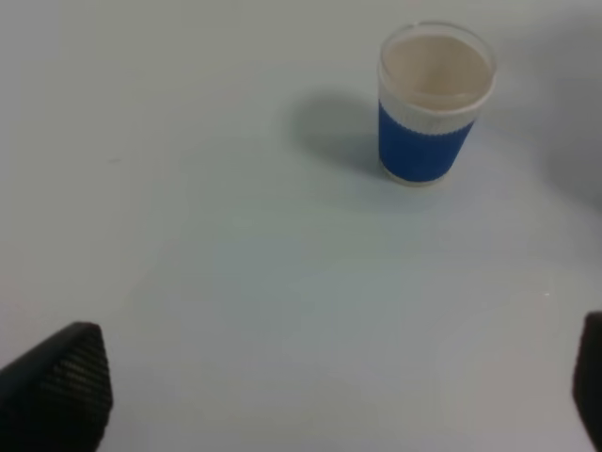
[request] Estimate the camera's range to the blue cup at pixel column 434, row 104. Answer in inches.
[reply] 13.0
[request] how far away is the spot at column 20, row 88 from the camera in this shot
Answer in inches.
[reply] 18.4
[request] Compute the norm of the vector from the spot at column 373, row 125 to the blue cup at pixel column 434, row 104. Answer in inches.
[reply] 4.6
[request] The spot at column 445, row 252 and the spot at column 20, row 88: distance in inches?
[reply] 14.2
[request] is the spot at column 445, row 252 more distant from the lens than the spot at column 357, row 425
[reply] yes
